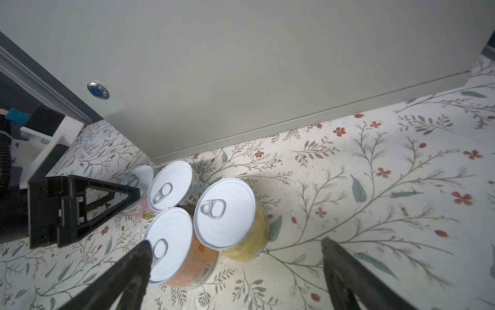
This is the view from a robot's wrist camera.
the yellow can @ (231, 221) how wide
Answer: 2.9 inches
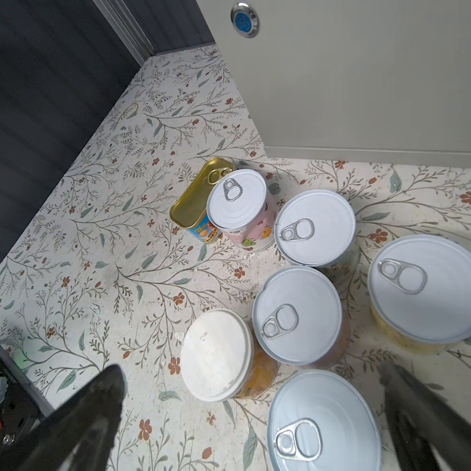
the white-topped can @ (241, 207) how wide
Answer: 2.8 inches
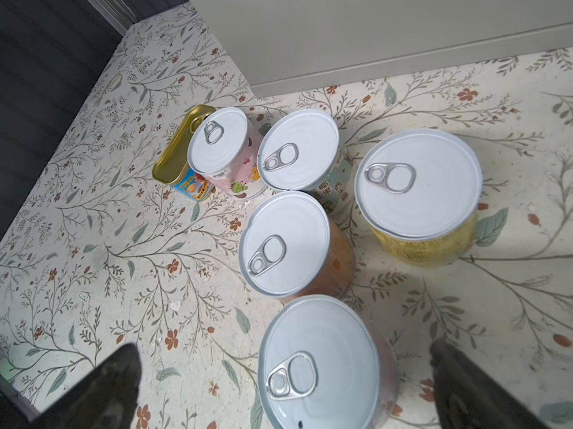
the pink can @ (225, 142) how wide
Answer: 2.6 inches
